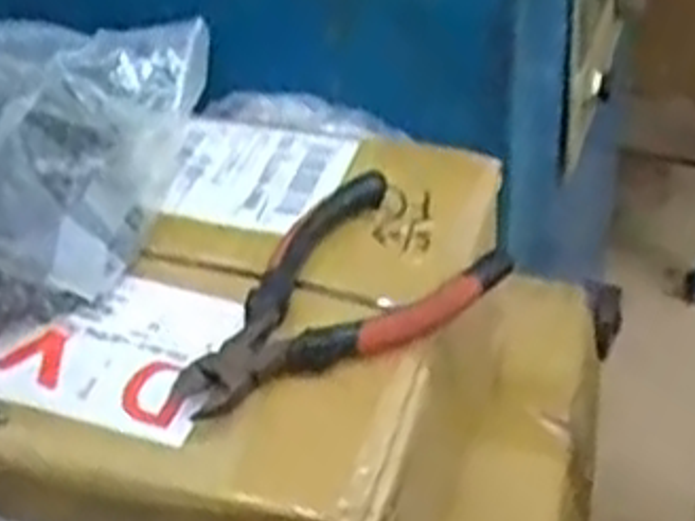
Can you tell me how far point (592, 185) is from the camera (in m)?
1.480

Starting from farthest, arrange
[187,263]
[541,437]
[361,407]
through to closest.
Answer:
[541,437]
[187,263]
[361,407]

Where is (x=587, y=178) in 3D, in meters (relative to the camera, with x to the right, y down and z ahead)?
(0.267, -0.091, 1.483)

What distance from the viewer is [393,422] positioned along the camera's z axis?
0.529 metres

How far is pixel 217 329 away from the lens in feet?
1.856

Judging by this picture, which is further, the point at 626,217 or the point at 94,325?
the point at 626,217

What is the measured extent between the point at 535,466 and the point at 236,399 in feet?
0.707

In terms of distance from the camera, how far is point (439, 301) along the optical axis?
560mm

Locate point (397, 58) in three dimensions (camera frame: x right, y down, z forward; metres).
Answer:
(0.027, -0.110, 0.734)

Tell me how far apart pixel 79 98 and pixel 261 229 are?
98 mm

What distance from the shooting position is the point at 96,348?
0.566 meters

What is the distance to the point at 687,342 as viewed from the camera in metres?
1.531

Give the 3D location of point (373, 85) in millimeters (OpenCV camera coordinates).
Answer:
(15, -97, 753)

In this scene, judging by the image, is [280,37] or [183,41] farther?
[280,37]

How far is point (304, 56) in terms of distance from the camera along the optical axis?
0.746m

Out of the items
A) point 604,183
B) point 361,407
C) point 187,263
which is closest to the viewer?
point 361,407

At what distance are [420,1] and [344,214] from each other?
0.502 feet

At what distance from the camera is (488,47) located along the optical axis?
0.712 m

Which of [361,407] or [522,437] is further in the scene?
[522,437]

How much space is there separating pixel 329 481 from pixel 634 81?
0.956 meters

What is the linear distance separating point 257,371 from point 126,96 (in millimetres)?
150

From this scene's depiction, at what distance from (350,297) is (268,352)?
5.5cm

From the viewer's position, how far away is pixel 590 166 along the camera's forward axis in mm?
1471
